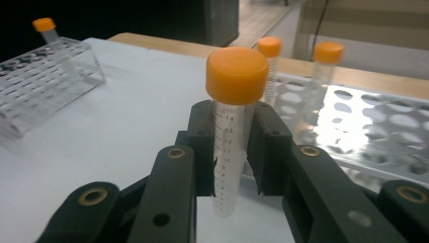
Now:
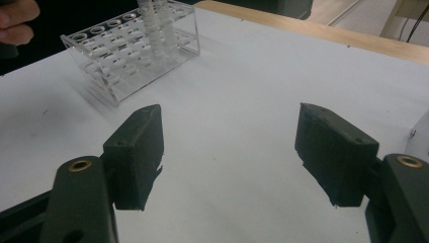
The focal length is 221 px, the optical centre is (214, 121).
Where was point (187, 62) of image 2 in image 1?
[94, 90]
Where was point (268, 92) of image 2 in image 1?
[159, 106]
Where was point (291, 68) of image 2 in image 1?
[181, 85]
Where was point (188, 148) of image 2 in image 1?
[84, 161]
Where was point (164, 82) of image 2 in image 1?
[70, 110]
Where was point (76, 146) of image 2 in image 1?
out of view
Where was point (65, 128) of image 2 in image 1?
out of view
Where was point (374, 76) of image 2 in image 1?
hidden
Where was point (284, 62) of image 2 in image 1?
[176, 81]
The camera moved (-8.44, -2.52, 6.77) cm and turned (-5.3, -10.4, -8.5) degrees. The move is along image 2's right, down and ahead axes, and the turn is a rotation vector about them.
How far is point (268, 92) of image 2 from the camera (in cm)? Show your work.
Same point in image 1: (159, 106)
Lens distortion: small
Without the rotation = (159, 106) rotated by (5.3, 10.4, 8.5) degrees = (204, 81)
Parallax in x = 204 − 268 = -64 px
Pixels from centre = 204 − 214 = -10 px
Depth = (focal length × move right − pixels from centre × move ahead) / parallax = (221 × (-8.44) − (-10) × 6.77) / (-64) = (-1865.24 − (-67.7)) / (-64) = -1797.54 / (-64) = 28.1 cm
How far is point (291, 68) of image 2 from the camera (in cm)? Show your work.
Same point in image 1: (181, 85)
Lens distortion: small
Without the rotation = (181, 85) rotated by (5.3, 10.4, 8.5) degrees = (228, 62)
Parallax in x = 228 − 291 = -63 px
Pixels from centre = 228 − 214 = 14 px
Depth = (focal length × move right − pixels from centre × move ahead) / parallax = (221 × (-8.44) − 14 × 6.77) / (-63) = (-1865.24 − 94.78) / (-63) = -1960.02 / (-63) = 31.1 cm
